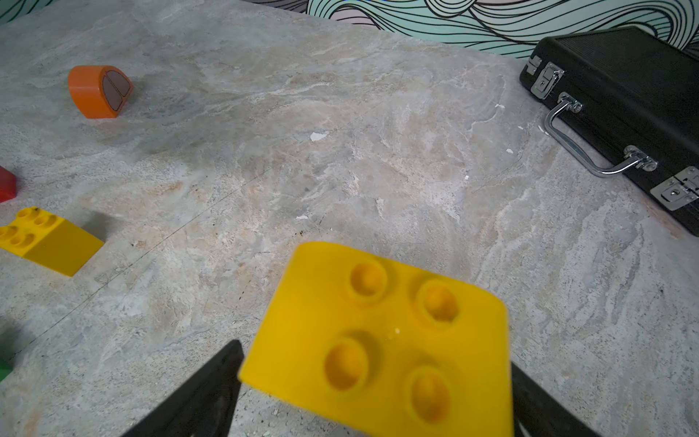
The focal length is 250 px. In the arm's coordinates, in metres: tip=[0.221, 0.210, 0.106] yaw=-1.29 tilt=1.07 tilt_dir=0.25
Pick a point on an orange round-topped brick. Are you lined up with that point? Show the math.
Orange round-topped brick: at (99, 91)
Spot straight below the gripper: (349, 375)
Gap right in the image ≈ -0.296 m
Gap up in the image ≈ 0.256 m
Image right, in the arm's axes = (cos(yaw), sin(yaw)) = (cos(-1.29), sin(-1.29)) = (0.277, -0.961)
Image up, in the arm's axes = (-sin(yaw), cos(yaw)) = (0.961, 0.277)
Move = gap right × image right + gap up × image up = -0.296 × (0.277, -0.961) + 0.256 × (0.961, 0.277) = (0.164, 0.355) m
Goal = tip + move = (0.221, 0.210) + (0.164, 0.355) = (0.385, 0.565) m
Length of the move = √(0.164² + 0.355²) = 0.391 m
Lined up (within 0.02 m)? 0.391 ≥ 0.02, so no
